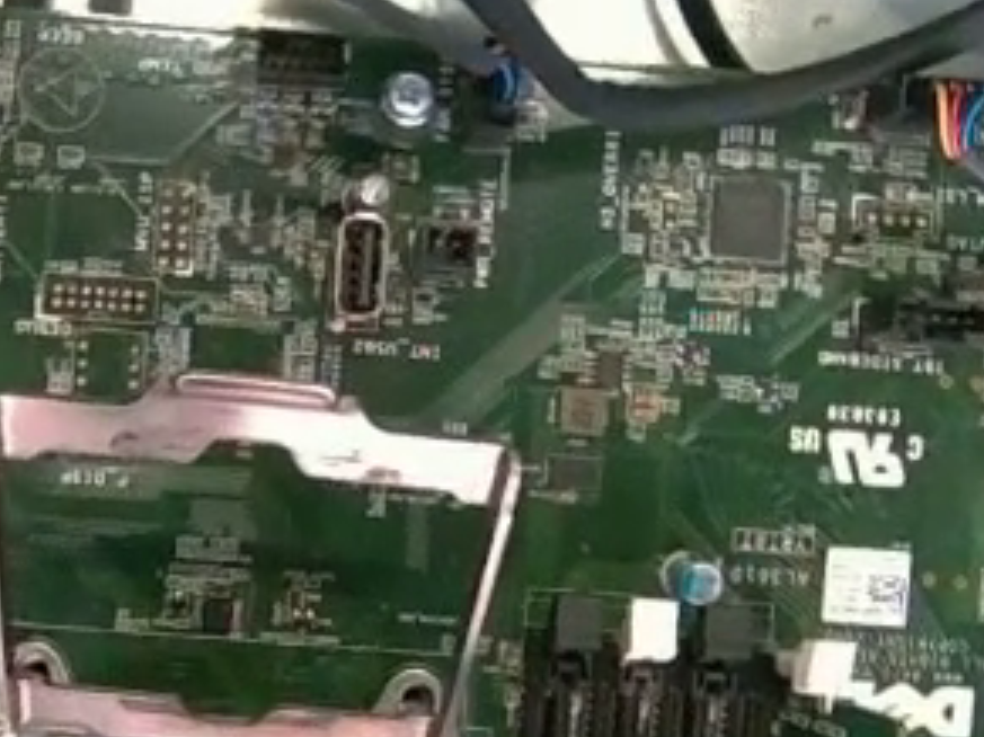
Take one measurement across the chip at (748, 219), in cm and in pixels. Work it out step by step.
Physical size ≈ 1.2 cm
Opposite edges: (748, 174), (748, 258)
Size in pixels = 258 − 174 = 84 px
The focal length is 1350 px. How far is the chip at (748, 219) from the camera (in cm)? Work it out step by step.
Depth = focal length × physical size ÷ size in pixels = 1350 × 1.2 ÷ 84 = 19.3 cm
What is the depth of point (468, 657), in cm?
19.0
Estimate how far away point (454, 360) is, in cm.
19.7
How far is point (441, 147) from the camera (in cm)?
19.7
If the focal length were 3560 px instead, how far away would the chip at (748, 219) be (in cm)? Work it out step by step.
Depth = focal length × physical size ÷ size in pixels = 3560 × 1.2 ÷ 84 = 50.9 cm
